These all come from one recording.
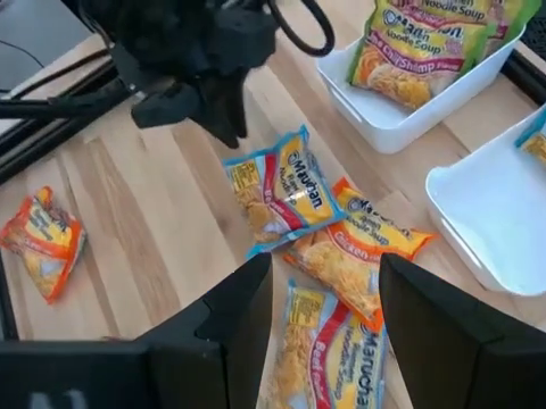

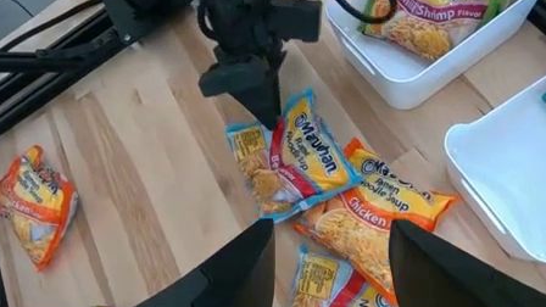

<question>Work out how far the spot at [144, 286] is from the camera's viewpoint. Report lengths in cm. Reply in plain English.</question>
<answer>Estimated at 46.8 centimeters.</answer>
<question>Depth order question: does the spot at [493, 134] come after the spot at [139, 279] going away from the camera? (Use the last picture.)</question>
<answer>no</answer>
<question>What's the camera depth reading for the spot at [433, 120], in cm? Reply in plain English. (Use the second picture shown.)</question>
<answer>The spot at [433, 120] sits about 42.9 centimeters away.</answer>
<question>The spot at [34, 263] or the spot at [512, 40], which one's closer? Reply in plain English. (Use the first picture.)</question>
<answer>The spot at [512, 40], by the look of it.</answer>
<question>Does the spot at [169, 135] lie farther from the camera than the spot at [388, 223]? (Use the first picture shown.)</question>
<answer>yes</answer>
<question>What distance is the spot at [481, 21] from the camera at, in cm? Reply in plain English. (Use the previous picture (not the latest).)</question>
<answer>That's 37.4 centimeters.</answer>
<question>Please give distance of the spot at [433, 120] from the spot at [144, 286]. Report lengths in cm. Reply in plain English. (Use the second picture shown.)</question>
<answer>It comes to 38.6 centimeters.</answer>
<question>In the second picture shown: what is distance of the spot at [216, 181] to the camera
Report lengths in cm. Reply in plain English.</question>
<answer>I'd estimate 48.8 centimeters.</answer>
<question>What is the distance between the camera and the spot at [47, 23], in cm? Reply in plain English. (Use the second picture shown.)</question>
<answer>Roughly 67.2 centimeters from the viewpoint.</answer>
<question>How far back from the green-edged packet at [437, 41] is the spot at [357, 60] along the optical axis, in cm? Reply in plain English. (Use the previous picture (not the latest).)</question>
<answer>Roughly 7.9 centimeters farther from the camera.</answer>
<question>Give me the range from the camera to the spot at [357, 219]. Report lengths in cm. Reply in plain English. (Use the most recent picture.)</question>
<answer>36.9 centimeters.</answer>
